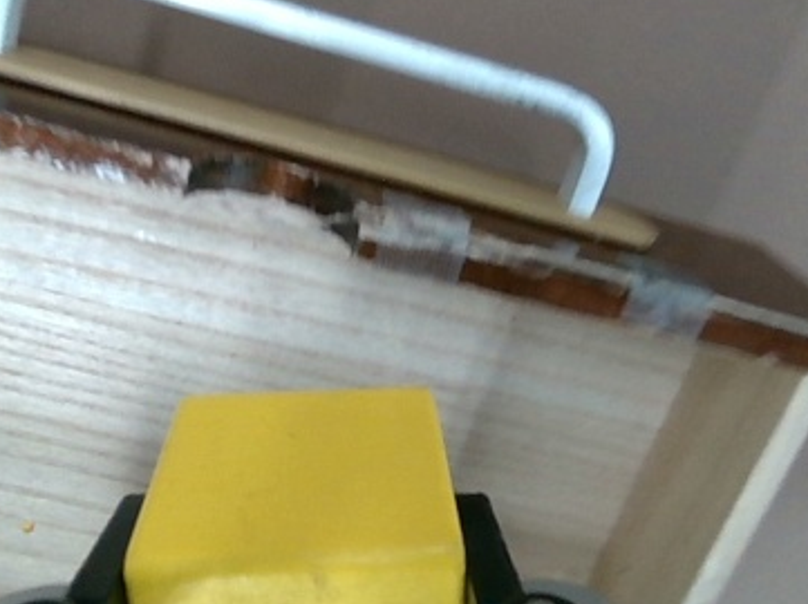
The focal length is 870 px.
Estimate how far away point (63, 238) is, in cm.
26.2
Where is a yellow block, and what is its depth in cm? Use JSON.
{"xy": [296, 551], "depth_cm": 13.0}
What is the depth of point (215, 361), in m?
0.279
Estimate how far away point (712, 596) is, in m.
0.260
